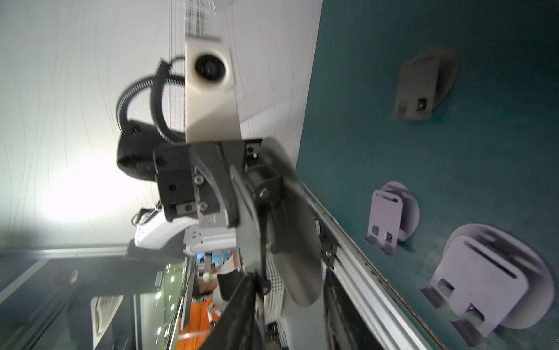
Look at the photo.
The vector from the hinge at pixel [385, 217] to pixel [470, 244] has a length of 4.3 inches.
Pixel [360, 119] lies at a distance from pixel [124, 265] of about 39.1 inches.
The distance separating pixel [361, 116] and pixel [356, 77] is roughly 3.7 inches.
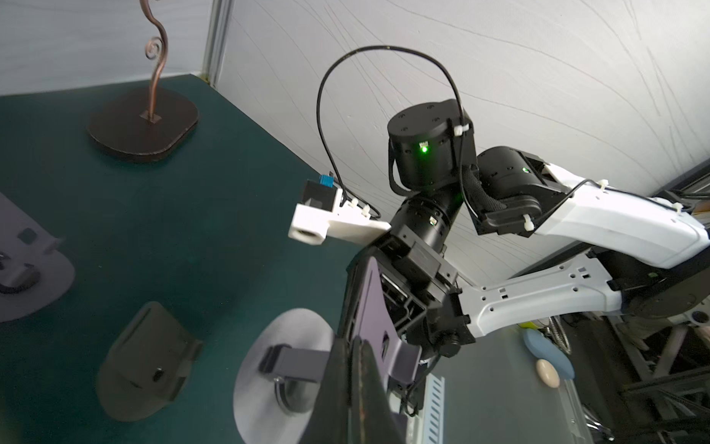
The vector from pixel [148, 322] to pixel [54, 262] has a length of 7.1 inches.
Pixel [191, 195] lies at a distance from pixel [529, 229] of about 20.0 inches.
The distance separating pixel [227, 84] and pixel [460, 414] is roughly 36.1 inches.
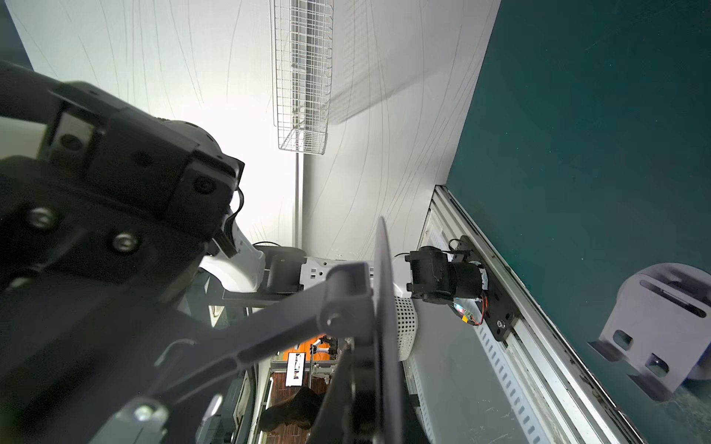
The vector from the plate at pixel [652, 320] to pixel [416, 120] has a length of 20.0 inches.
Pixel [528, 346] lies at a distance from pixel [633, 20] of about 15.0 inches.
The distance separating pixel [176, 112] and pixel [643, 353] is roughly 31.7 inches.
